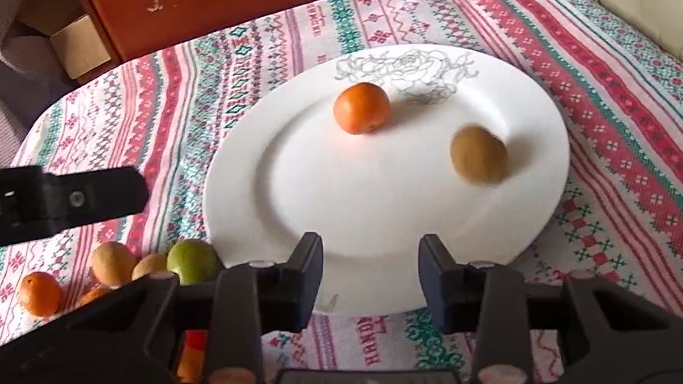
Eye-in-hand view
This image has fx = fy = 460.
Which of these two is further from the camera: the white plate, the brown fruit at (480, 157)?
[A] the brown fruit [B] the white plate
[B]
Width of the brown fruit at (480, 157) please.
[A] 30 millimetres [B] 150 millimetres [C] 51 millimetres [D] 87 millimetres
[A]
Estimate the orange at (360, 109)'s real width, not how big it looks in the image.
[A] 16 millimetres [B] 34 millimetres
[B]
Tell me the distance from the viewpoint to the orange at (360, 109).
[A] 132 millimetres [B] 550 millimetres [C] 1121 millimetres [D] 270 millimetres
[D]
